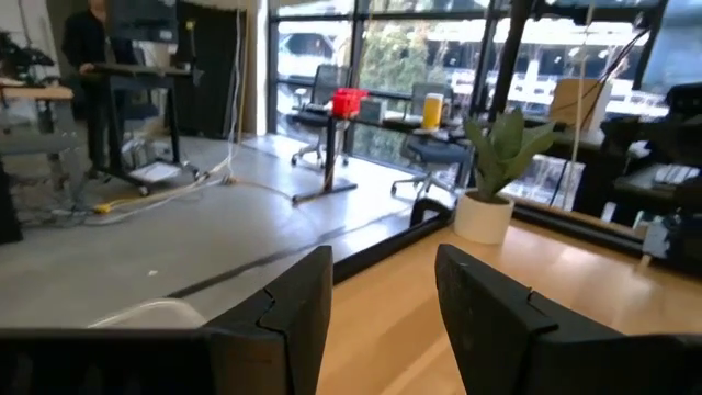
**Depth-wise, which is further back, the point at (156,69) or the point at (285,97)?**
The point at (285,97).

**Depth-wise, which is further back, the point at (106,252) or the point at (479,56)?**
The point at (479,56).

**Depth-wise, which is further back, the point at (358,83) or the point at (258,225)?**
The point at (358,83).

**Could you estimate how far the point at (95,120) is from the camera?**
3.05 m.

**what's the real distance the point at (95,120) to the point at (358,83)**
2.71 m.

**Estimate the true distance between the point at (479,56) and the point at (106,252).**
3.45 m.

